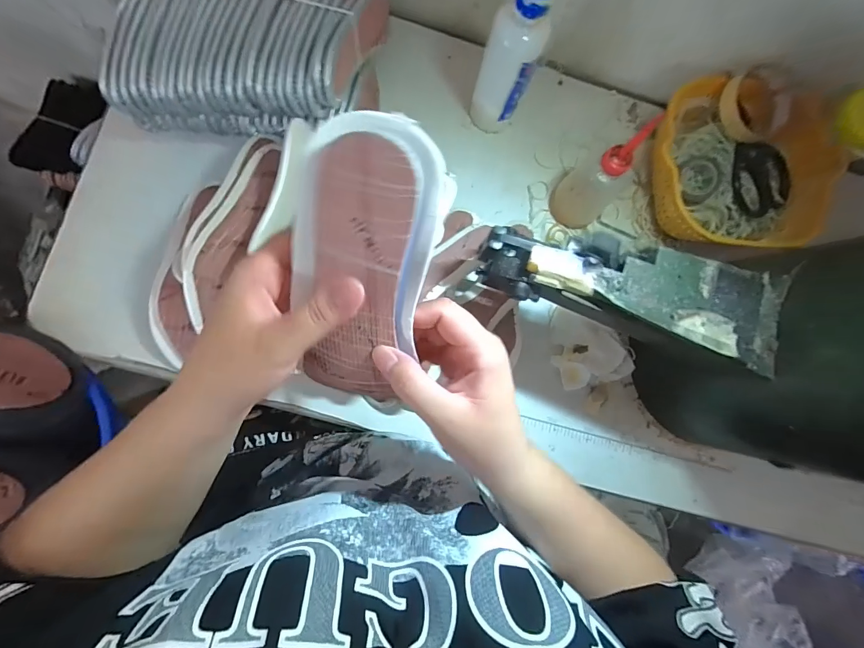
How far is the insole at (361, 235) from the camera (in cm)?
22.8
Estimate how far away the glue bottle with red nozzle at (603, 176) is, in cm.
44.7
